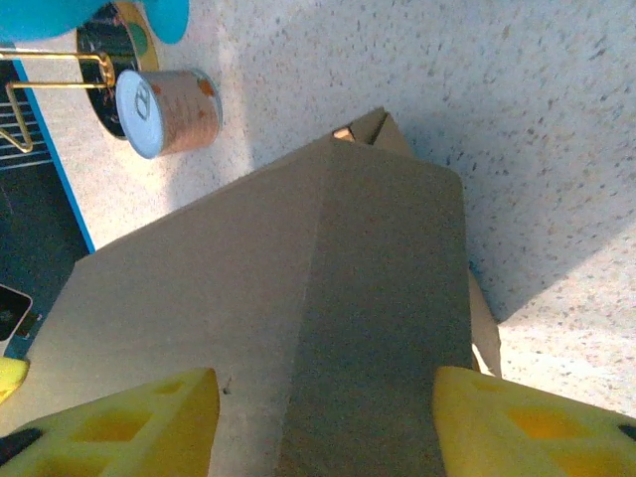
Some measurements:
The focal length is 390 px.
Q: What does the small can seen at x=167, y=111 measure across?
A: 9.8 cm.
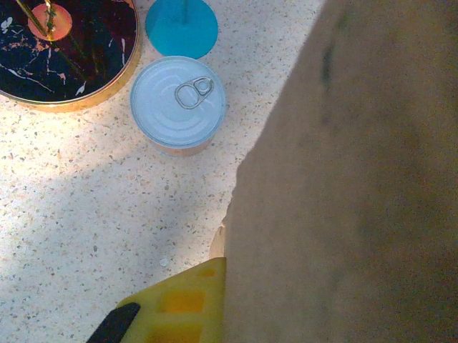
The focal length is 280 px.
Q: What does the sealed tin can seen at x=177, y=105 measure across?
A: 7.5 cm.
